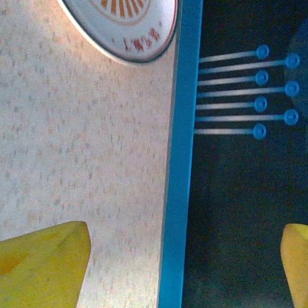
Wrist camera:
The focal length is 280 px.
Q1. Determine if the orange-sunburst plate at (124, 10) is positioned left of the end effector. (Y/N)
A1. Y

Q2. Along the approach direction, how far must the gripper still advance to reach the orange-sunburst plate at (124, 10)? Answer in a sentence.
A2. The forward offset of the orange-sunburst plate at (124, 10) from the gripper's fingertips along the gripper's pointing direction is 21.9 cm.

